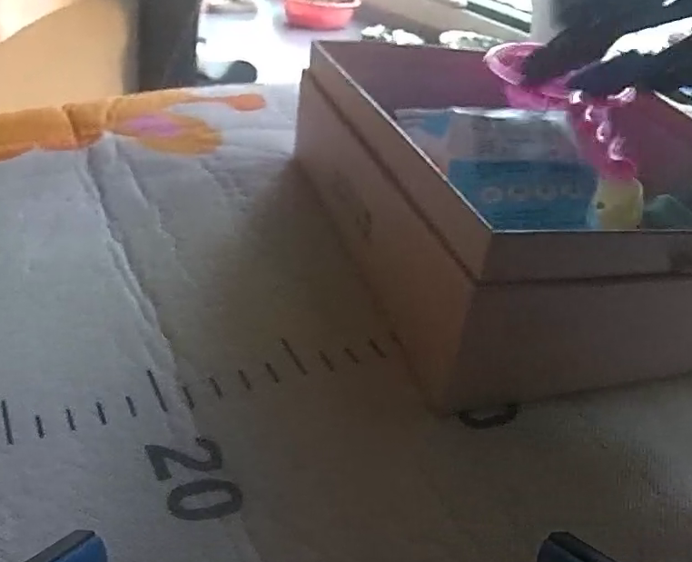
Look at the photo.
Input: Is the camera more than 500 cm away from the point at column 374, row 16? True or false?
Output: false
Input: Is the camera more than 25 cm away from the point at column 468, row 559? True or false?
Output: false
Input: Is the camera more than 30 cm away from the point at column 131, row 34? True or false?
Output: true
Input: Is the camera more than 40 cm away from the point at column 268, row 399? True or false?
Output: false
